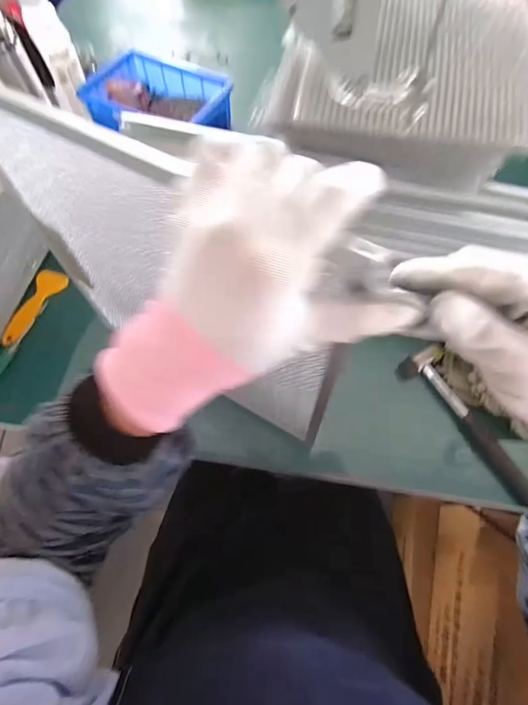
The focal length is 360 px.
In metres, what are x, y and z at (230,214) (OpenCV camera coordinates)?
(-0.013, -0.054, 0.141)

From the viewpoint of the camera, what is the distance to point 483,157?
49.7 centimetres

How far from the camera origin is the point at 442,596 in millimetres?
805

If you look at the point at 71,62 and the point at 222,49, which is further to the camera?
the point at 222,49

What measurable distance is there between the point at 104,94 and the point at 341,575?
0.907 m

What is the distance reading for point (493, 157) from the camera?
1.603 feet

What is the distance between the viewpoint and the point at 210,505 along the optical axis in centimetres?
51.4

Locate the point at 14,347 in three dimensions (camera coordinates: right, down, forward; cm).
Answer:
(-34.9, -0.7, 51.8)

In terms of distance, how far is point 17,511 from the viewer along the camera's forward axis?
22.9 centimetres

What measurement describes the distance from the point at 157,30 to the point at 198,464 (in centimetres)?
101.4

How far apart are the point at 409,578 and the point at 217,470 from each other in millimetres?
683

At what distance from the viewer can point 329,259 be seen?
5.95 inches

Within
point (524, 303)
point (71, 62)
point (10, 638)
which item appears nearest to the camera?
point (524, 303)

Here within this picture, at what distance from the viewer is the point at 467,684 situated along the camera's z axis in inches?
24.39

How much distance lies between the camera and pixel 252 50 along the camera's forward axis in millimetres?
823

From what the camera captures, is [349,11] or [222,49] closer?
[349,11]

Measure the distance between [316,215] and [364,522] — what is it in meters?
0.516

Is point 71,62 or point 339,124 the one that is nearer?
point 339,124

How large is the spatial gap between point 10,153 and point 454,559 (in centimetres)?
102.1

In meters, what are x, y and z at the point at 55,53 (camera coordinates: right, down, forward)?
(-0.363, -0.521, 0.632)

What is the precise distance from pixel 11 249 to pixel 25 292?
66mm

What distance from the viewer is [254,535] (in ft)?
1.714

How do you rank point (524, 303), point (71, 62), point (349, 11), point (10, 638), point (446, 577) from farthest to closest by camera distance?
point (446, 577) > point (71, 62) > point (349, 11) > point (10, 638) > point (524, 303)
